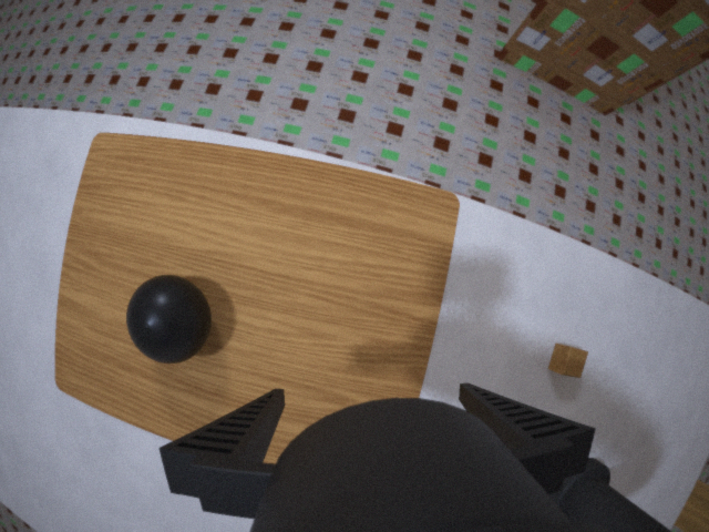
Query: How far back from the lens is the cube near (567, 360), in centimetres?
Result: It's roughly 26.7 centimetres from the lens.
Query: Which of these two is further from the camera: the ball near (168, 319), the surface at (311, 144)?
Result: The surface at (311, 144), by depth.
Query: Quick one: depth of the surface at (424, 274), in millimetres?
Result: Close to 285 millimetres.
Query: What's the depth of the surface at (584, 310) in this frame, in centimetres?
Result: That's 29.7 centimetres.
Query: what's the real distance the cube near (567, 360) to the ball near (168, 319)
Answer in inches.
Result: Close to 13.2 inches.
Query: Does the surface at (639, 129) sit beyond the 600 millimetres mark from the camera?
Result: Yes.
